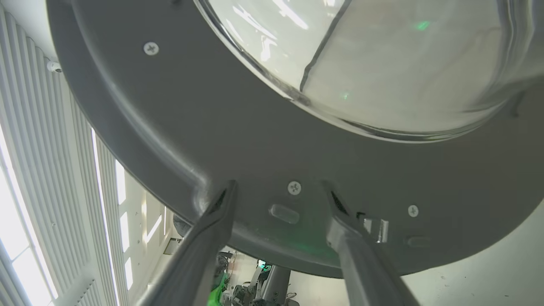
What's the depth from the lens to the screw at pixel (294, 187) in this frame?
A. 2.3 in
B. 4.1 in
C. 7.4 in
B.
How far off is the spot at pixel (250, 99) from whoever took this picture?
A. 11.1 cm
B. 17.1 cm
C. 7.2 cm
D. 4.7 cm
A.
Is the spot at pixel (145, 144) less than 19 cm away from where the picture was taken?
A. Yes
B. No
A.
